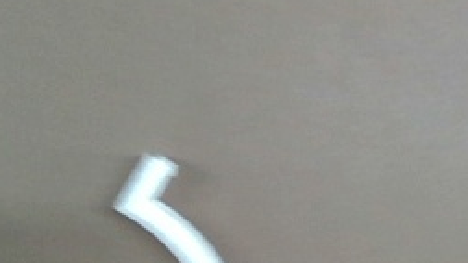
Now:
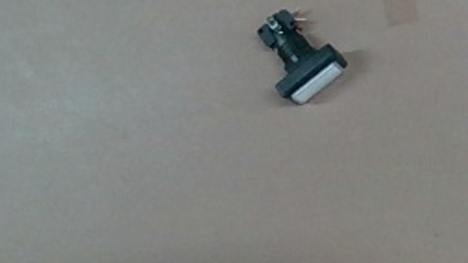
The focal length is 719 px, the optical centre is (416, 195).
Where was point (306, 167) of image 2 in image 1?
out of view
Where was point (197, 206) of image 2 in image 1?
out of view
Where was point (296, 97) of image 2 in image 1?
out of view
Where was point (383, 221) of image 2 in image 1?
out of view
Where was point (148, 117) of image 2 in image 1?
out of view
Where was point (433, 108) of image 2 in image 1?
out of view
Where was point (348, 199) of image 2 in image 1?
out of view
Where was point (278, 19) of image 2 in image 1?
out of view
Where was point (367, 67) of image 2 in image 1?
out of view
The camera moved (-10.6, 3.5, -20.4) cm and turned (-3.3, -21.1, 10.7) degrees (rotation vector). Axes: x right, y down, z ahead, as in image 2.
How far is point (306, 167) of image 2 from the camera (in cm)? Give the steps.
Match in image 1: out of view, so can't triangulate
Depth by eye ~ 54.3 cm
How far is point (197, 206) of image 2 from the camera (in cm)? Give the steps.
Match in image 1: out of view, so can't triangulate
Depth by eye ~ 55.1 cm
